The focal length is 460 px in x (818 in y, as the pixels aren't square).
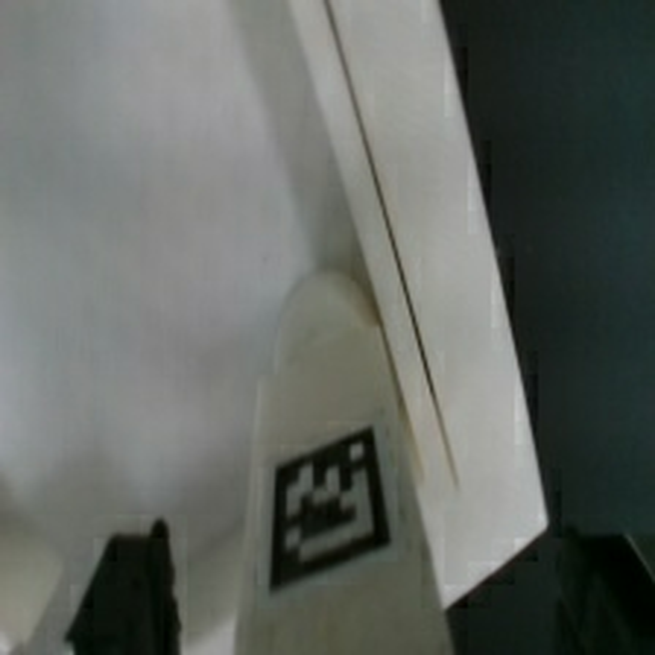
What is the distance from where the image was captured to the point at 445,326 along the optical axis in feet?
0.386

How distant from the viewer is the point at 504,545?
0.135 metres

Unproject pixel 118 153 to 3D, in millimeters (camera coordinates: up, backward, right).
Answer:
(26, -128, -59)

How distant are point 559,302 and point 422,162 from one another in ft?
0.226

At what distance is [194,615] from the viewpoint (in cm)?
14.5

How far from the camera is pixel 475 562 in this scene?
13.6 centimetres

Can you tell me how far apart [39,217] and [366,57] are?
0.096 metres

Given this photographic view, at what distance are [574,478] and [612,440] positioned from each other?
1.5 centimetres

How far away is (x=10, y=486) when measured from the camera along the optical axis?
0.150 metres

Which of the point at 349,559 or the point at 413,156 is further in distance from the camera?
the point at 413,156

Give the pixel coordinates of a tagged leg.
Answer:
(337,440)

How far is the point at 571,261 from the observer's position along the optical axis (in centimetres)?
14.6

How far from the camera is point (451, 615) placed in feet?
0.576

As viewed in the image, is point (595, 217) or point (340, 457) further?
point (595, 217)

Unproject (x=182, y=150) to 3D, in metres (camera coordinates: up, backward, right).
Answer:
(0.027, -0.129, -0.042)

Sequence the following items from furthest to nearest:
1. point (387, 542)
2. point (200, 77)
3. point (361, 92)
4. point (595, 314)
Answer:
point (595, 314) > point (200, 77) > point (361, 92) > point (387, 542)

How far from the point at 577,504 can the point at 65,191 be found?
177 millimetres

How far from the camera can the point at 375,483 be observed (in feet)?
0.278
